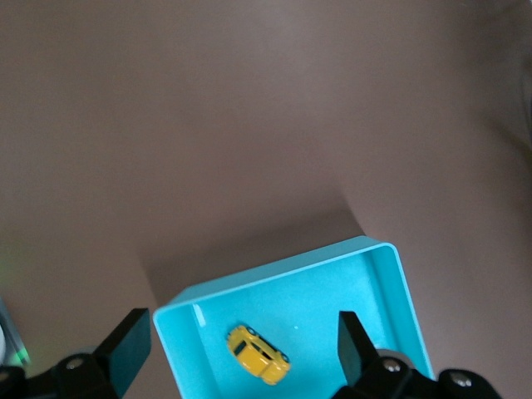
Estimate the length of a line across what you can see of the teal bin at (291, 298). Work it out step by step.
Actual size ≈ 31.8 cm
Opposite edges: (172, 371), (411, 302)
Size in pixels = √((411 − 172)² + (371 − 302)²) = 249 px
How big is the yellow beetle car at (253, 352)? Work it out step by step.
Actual size ≈ 10.5 cm
Opposite edges: (229, 333), (284, 377)
Size in pixels = √((284 − 229)² + (377 − 333)²) = 70 px
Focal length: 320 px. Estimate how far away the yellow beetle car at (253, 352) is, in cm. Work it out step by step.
Depth = focal length × actual size / size in pixels = 320 × 10.5 / 70 = 48.0 cm
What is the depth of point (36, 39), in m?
0.48
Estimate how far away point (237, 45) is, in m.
0.47
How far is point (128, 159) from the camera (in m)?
0.49
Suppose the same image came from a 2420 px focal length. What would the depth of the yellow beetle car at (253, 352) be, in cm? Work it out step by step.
Depth = focal length × actual size / size in pixels = 2420 × 10.5 / 70 = 363.0 cm
